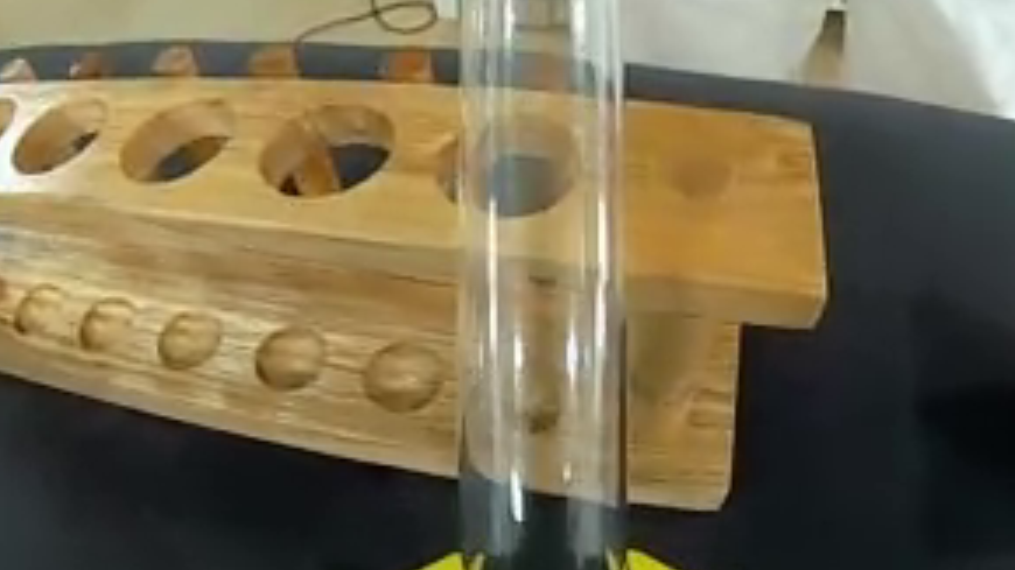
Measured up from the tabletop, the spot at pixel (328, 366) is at 1.6 centimeters.
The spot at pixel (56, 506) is 0.0 centimeters above the tabletop.
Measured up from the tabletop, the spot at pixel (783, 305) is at 8.3 centimeters.
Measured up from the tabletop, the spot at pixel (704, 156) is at 8.6 centimeters.
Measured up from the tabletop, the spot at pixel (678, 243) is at 8.6 centimeters.
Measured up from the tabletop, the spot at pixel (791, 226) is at 8.6 centimeters.
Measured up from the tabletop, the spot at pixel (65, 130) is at 8.2 centimeters.
